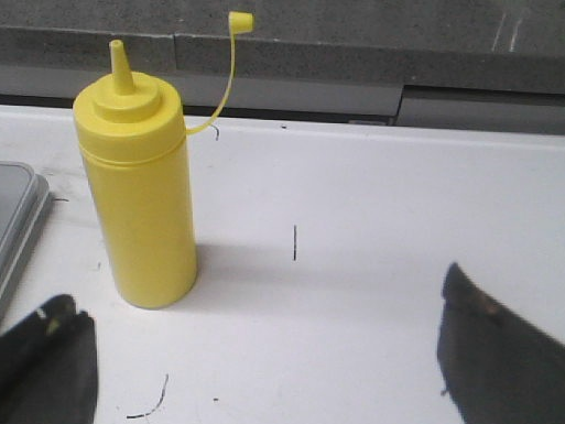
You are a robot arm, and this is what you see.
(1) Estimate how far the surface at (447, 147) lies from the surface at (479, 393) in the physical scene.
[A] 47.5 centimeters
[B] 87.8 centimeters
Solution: [A]
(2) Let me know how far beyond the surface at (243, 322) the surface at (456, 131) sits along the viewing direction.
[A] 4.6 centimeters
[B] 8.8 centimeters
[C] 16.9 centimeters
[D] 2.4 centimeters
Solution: [C]
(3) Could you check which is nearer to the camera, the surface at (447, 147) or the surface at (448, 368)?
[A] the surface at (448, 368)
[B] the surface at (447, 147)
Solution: [A]
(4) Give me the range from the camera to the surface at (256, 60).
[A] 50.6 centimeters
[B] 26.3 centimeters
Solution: [A]
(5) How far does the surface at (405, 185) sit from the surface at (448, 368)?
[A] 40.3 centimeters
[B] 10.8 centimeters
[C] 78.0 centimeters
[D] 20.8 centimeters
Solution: [A]
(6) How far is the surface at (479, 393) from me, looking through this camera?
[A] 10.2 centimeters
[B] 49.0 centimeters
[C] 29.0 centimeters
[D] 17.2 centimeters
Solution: [A]
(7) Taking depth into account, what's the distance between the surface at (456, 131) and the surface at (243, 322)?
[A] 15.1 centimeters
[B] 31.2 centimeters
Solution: [B]
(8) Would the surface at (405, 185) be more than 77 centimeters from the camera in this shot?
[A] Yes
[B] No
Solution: [B]
